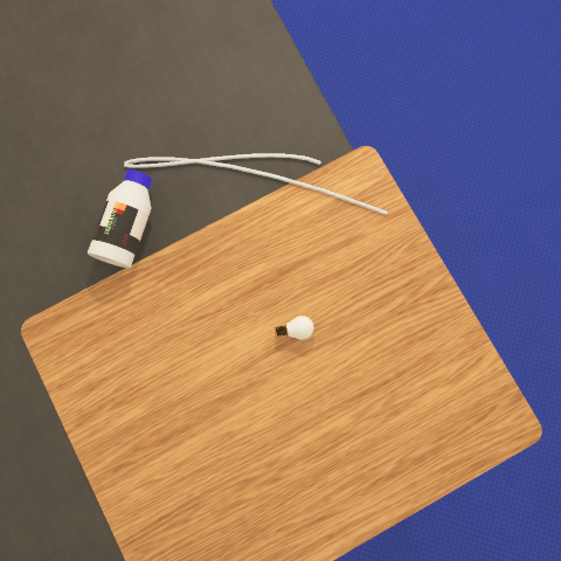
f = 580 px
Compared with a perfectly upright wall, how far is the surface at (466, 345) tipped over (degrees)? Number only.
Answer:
90
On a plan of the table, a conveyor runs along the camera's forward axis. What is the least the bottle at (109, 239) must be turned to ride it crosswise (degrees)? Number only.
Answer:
73
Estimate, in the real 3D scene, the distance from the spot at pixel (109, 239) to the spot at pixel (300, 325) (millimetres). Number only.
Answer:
227
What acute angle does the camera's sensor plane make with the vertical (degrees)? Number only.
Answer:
80
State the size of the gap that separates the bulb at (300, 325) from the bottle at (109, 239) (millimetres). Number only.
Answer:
174
